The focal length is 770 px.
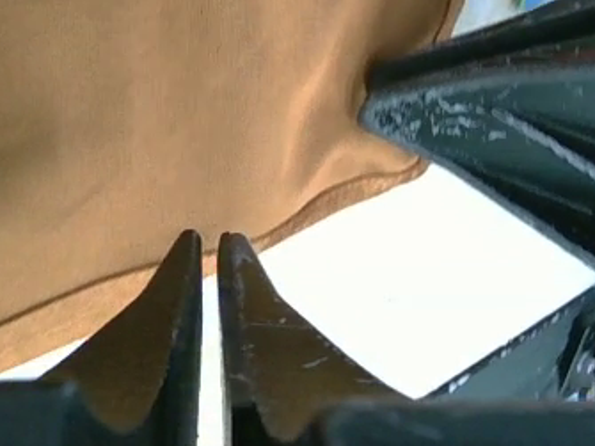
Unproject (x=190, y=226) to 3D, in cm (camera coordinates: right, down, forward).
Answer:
(-2.9, 0.1, 20.2)

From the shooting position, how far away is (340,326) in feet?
0.947

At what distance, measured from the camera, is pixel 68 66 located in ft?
0.494

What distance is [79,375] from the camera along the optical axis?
0.080 meters

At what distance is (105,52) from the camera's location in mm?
155

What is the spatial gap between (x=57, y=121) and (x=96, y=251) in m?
0.039

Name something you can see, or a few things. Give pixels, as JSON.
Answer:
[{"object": "hem", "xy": [119, 295]}]

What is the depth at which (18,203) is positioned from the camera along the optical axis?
0.522ft

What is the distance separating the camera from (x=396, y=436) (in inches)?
1.33

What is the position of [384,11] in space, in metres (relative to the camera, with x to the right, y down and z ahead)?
(0.024, -0.059, 0.214)

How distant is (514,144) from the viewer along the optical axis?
0.205 m

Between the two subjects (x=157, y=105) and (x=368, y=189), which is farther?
(x=368, y=189)

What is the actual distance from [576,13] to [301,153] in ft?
0.262

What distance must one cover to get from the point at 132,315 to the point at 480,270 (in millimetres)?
274

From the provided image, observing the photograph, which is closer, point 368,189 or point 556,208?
point 556,208

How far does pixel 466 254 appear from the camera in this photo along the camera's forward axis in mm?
336

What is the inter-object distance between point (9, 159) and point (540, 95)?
126 mm
